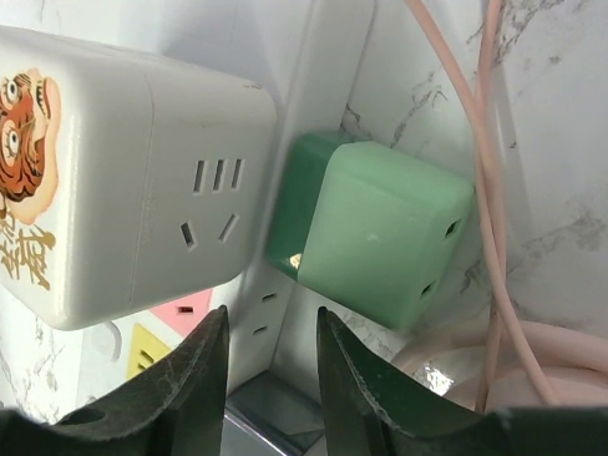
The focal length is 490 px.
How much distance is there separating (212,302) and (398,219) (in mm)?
68

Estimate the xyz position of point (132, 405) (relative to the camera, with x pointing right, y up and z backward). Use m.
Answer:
(-0.028, -0.029, -0.076)

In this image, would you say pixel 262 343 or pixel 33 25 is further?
pixel 33 25

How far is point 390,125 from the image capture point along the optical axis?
14.5 cm

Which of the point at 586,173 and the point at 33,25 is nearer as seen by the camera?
the point at 586,173

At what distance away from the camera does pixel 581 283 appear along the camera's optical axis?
121mm

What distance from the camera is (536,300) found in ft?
0.42

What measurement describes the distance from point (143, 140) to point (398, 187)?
0.06 m

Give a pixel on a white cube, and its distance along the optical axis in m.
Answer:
(70, 178), 0.086 m

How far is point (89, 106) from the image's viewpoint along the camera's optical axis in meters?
0.09

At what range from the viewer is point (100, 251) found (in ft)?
0.31

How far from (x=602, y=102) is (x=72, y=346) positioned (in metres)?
0.27

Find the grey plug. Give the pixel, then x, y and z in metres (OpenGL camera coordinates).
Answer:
(272,442), at (-0.010, -0.067, -0.149)

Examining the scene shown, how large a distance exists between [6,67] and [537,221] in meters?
0.12

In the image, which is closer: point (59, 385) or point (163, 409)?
point (163, 409)

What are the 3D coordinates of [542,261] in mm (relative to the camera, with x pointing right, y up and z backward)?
(60, -8, -126)

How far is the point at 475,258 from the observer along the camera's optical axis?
0.444 ft

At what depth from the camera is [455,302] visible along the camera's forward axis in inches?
5.50

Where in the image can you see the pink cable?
[484,147]

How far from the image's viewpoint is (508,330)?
128 millimetres

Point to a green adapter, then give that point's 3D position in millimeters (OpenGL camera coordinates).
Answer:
(381, 234), at (19, -2, -120)
